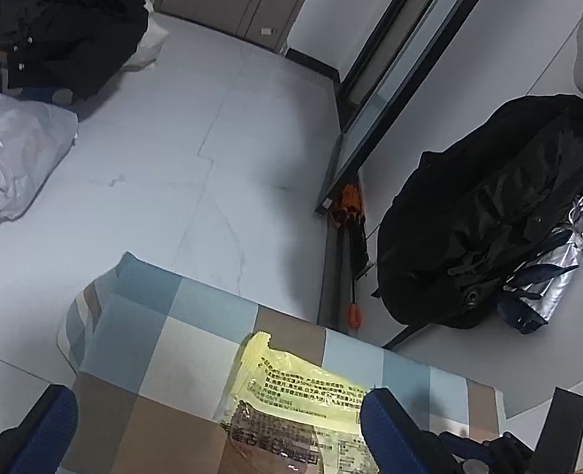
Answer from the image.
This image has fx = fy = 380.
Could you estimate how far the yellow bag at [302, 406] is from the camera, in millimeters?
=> 245mm
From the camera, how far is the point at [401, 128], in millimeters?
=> 1080mm
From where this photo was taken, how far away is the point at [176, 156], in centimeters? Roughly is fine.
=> 104cm
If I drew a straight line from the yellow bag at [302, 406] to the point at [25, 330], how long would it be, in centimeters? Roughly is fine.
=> 56cm
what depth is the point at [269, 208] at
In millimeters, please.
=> 1078mm
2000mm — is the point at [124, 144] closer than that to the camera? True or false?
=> true
